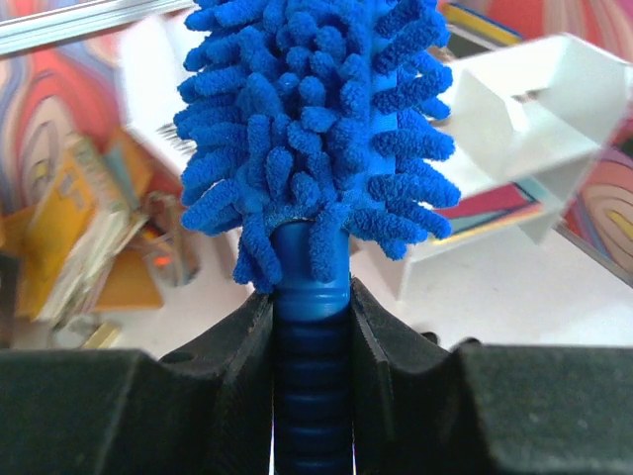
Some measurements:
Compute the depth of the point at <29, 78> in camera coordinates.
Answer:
576 mm.
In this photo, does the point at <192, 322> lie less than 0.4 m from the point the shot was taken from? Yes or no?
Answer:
No.
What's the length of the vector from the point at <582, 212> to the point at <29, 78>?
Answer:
1037 mm.
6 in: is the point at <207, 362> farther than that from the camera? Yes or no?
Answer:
No.
